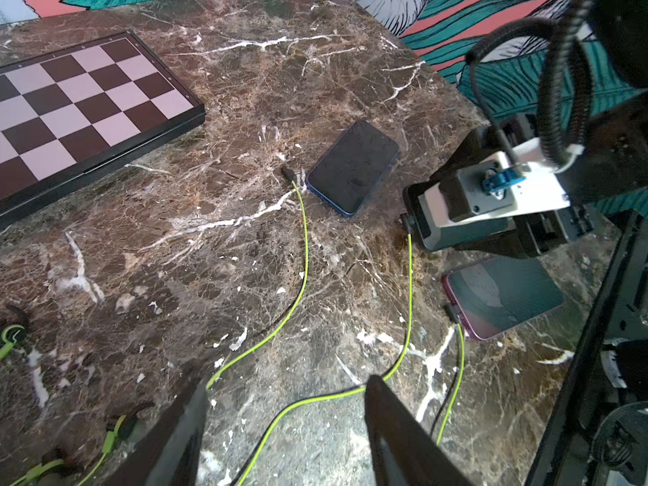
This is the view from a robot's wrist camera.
Measured from the fingertips, the tiny green-and-black earbuds near 5,335 is 0.223 metres away.
